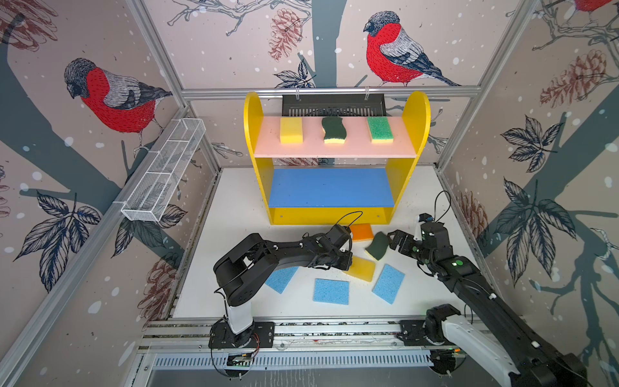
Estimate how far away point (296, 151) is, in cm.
70.8
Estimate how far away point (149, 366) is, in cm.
70.2
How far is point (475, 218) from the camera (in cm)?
100.6
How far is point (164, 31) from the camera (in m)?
0.784
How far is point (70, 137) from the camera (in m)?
0.548
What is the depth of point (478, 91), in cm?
93.1
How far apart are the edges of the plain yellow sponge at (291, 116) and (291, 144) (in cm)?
10.2
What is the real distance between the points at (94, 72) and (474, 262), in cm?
136.2
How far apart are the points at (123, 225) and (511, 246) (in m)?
1.254
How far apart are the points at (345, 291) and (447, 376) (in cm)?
36.4
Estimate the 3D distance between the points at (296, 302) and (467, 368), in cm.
54.7
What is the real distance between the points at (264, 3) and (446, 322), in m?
1.098
